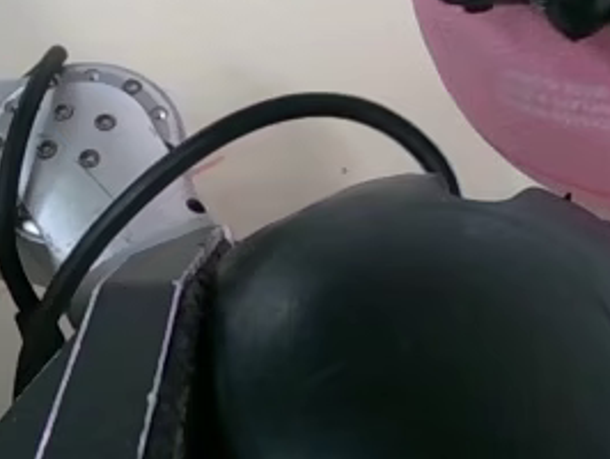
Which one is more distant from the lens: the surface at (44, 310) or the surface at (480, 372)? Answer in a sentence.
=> The surface at (44, 310) is further.
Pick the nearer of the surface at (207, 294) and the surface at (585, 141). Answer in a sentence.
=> The surface at (207, 294) is closer to the camera.
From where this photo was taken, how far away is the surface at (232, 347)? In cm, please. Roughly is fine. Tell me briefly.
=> Around 7 cm.
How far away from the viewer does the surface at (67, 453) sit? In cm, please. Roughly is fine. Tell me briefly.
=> Maybe 6 cm.
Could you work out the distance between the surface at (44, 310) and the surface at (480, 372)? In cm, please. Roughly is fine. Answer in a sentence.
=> I'd say 17 cm.
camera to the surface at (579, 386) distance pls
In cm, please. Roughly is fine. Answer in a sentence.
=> The surface at (579, 386) sits about 6 cm away.
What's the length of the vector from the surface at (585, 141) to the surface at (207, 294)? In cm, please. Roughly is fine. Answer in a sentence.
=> That's roughly 17 cm.
